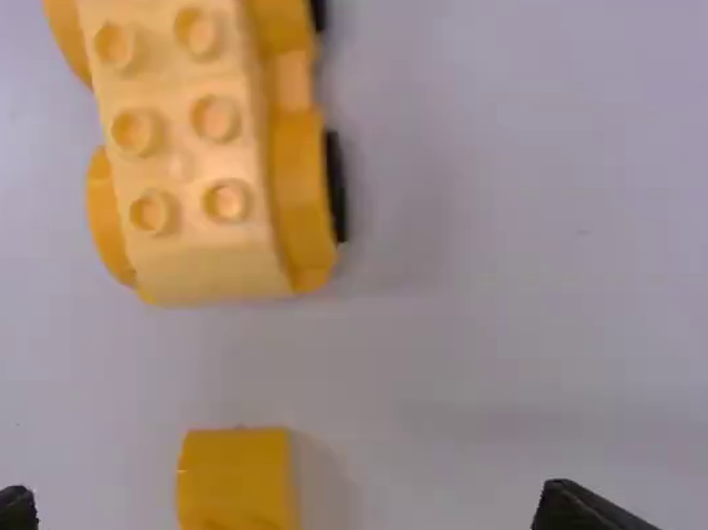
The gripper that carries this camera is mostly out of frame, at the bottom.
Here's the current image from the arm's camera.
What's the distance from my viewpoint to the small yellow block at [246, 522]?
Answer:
0.145 meters
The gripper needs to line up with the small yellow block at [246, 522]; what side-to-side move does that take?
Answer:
left 0.012 meters
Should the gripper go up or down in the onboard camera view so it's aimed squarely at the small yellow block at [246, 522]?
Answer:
down
